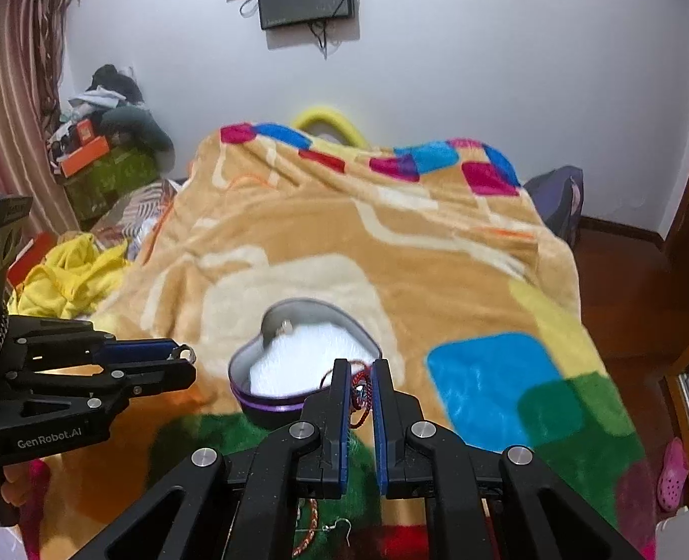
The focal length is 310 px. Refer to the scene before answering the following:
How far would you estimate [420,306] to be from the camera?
0.263 metres

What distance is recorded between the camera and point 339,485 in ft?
0.212

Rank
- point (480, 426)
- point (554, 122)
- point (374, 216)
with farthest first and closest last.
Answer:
1. point (554, 122)
2. point (374, 216)
3. point (480, 426)

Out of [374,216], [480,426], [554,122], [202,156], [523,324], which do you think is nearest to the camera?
[480,426]

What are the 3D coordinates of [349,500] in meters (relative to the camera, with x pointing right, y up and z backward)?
(0.002, -0.123, -0.143)

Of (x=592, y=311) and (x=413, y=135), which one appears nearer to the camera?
(x=592, y=311)

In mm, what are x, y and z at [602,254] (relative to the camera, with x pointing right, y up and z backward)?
(1314, 150, -1186)

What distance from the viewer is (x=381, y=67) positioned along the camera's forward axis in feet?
3.584

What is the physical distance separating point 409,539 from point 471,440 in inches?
2.89

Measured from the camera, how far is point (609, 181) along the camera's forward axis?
1.123 m

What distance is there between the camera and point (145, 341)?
16.1cm

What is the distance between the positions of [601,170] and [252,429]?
5.823 ft

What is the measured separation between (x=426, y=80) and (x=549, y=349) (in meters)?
1.275

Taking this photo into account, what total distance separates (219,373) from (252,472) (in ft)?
0.593

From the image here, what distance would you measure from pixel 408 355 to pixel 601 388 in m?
0.174

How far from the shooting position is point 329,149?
718 millimetres

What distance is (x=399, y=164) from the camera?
68.5cm

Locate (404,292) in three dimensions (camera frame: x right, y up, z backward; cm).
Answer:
(5.4, -1.1, -27.7)

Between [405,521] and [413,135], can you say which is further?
[413,135]

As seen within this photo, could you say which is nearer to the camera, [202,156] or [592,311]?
[202,156]

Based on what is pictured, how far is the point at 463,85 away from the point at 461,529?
143.2 cm

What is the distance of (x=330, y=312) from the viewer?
0.242 metres

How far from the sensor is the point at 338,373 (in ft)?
0.357
